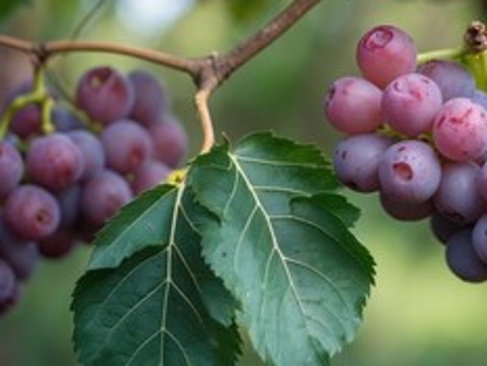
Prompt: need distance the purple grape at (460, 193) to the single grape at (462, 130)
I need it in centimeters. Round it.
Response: 2

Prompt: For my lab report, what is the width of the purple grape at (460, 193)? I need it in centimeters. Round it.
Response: 2

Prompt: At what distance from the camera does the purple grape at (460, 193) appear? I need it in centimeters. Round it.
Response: 60

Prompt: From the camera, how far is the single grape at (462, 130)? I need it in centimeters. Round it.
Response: 60

